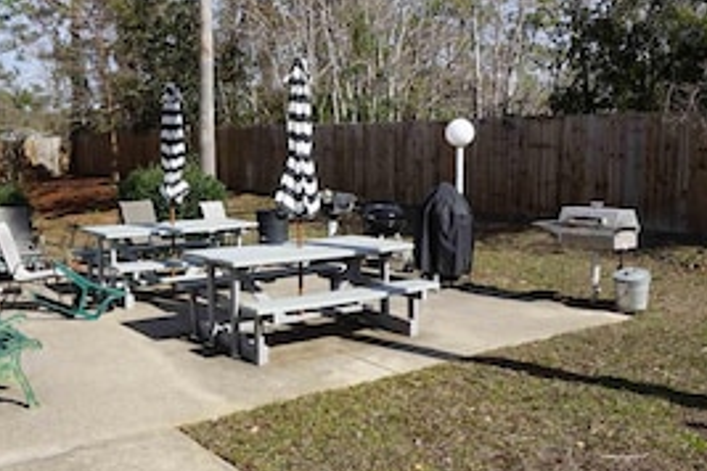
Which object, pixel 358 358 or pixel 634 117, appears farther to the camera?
pixel 634 117

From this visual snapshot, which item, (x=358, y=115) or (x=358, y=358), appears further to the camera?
(x=358, y=115)

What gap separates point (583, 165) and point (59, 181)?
21724 mm

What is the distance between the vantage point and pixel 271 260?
6839 millimetres

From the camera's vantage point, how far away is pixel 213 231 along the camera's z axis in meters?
9.70

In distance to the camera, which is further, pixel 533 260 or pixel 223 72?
pixel 223 72

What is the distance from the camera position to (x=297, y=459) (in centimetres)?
442

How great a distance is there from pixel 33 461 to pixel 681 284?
813 cm

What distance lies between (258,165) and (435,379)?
656 inches

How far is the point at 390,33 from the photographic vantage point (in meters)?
23.6

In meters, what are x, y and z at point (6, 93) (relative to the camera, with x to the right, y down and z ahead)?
(-13.44, -5.47, 28.45)

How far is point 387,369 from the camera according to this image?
6265mm

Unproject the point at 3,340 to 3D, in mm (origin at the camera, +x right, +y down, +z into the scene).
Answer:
(-2611, 776, 5453)

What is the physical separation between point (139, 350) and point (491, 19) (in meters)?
18.9

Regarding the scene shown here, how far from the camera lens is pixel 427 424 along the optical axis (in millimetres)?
4986

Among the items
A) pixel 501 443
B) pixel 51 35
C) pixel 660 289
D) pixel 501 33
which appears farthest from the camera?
pixel 51 35

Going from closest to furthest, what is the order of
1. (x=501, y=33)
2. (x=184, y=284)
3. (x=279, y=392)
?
(x=279, y=392) → (x=184, y=284) → (x=501, y=33)

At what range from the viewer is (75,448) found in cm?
454

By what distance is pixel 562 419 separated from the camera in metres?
5.09

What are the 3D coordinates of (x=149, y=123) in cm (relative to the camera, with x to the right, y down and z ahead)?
(-763, -418, 2780)

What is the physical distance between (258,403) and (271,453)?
0.96m

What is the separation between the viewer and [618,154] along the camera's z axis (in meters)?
13.7

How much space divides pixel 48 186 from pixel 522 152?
19184 mm
